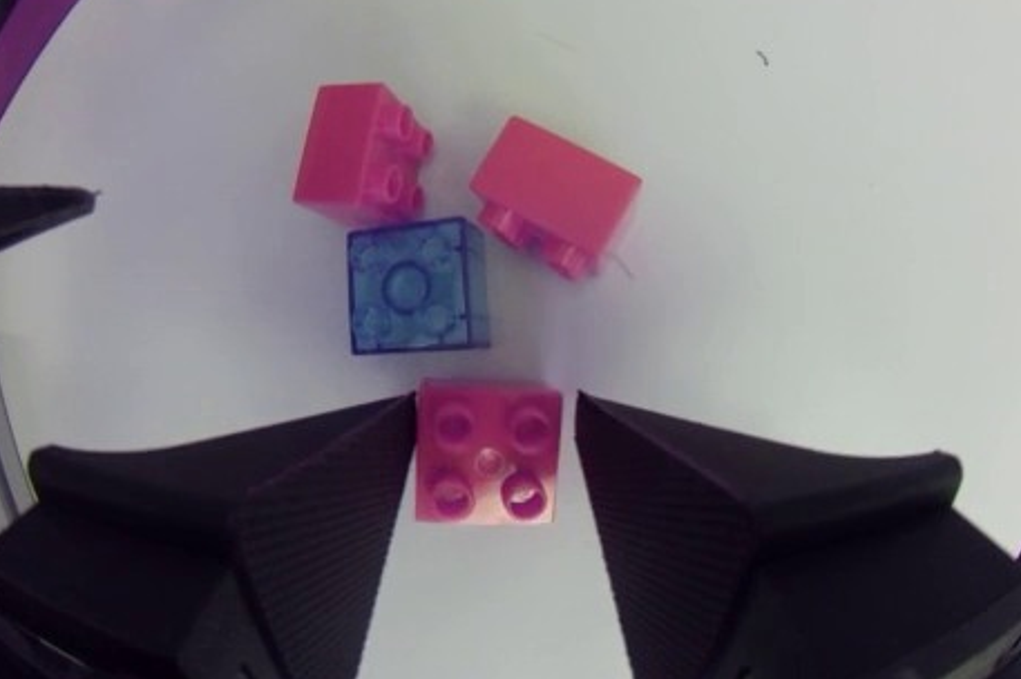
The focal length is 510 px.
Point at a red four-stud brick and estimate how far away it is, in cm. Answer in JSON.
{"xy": [488, 454], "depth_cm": 12.9}
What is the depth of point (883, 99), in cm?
11.7
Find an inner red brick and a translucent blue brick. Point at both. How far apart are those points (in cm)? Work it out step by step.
Inner red brick: at (557, 193), depth ≈ 10.2 cm
Translucent blue brick: at (412, 282), depth ≈ 11.8 cm
Offset in the image plane ≈ 3.7 cm
Depth offset = 11.8 - 10.2 = 1.6 cm
Total distance = sqrt(offset in the image plane^2 + depth offset^2) = sqrt(3.7^2 + 1.6^2) = 4.0 cm
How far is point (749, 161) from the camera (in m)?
0.124
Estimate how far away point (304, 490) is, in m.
0.072
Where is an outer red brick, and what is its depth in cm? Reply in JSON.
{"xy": [358, 150], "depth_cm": 11.2}
